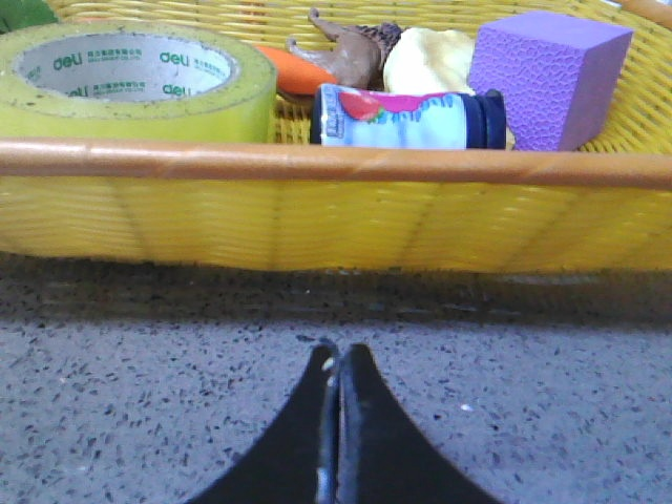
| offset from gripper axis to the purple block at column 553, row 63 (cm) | right 11 and up 6 |
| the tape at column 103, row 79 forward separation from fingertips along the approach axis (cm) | 15 |
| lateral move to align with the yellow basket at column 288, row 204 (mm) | left 15 |
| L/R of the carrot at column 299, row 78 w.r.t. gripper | left |
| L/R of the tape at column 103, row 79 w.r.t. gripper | left |
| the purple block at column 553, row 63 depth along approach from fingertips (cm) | 17 |
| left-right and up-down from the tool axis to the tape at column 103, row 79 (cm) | left 11 and up 6 |
